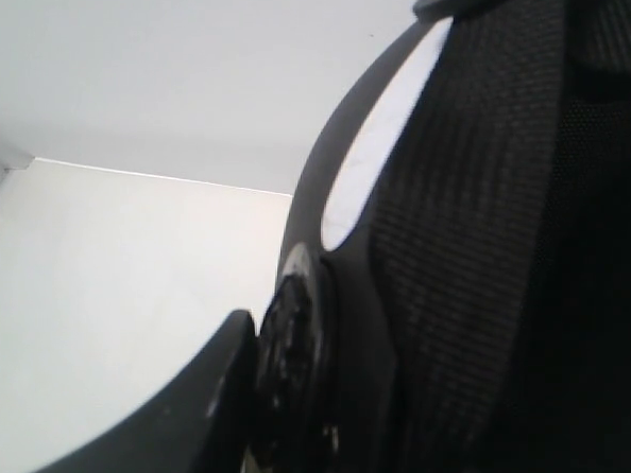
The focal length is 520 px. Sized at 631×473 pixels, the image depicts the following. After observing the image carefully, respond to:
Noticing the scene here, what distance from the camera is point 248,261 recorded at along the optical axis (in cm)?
62.6

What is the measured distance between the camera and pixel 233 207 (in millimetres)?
654

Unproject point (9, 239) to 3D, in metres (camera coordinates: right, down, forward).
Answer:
(-0.426, 0.003, 0.742)

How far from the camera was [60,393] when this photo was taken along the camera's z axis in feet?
2.069

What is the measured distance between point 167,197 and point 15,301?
239 mm

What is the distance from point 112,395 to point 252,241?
0.233 m

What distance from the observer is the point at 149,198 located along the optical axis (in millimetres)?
693

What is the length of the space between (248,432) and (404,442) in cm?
2.1

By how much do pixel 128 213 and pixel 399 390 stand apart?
67.9 centimetres

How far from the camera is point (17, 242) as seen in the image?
73.5 centimetres

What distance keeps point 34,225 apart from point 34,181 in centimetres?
7.3

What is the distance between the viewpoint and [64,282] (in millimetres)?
684

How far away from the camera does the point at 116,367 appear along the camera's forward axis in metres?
0.620

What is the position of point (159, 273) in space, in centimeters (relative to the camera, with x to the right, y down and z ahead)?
(-19.0, 4.4, 64.8)

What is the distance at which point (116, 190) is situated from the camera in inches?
28.13

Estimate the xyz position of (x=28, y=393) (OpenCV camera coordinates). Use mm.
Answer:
(-342, 187, 644)

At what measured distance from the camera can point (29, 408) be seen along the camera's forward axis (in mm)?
638

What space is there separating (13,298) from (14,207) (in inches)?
5.60
